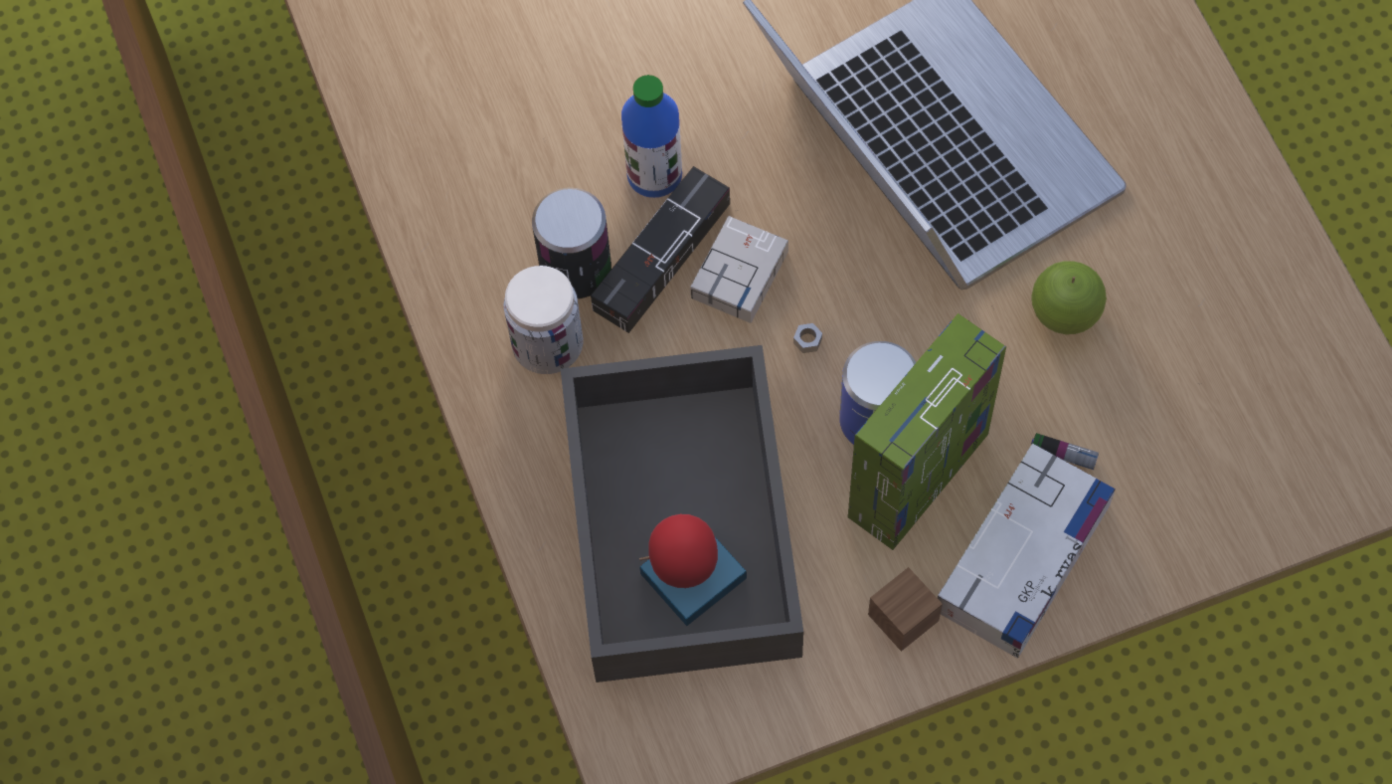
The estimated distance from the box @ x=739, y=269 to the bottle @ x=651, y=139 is 0.16 metres.
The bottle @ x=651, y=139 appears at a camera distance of 2.49 metres.
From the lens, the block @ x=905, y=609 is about 2.35 metres away.
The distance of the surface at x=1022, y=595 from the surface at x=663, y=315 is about 0.47 metres.
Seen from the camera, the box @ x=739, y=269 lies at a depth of 2.53 metres.
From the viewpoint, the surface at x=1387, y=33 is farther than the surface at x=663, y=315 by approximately 0.93 metres.
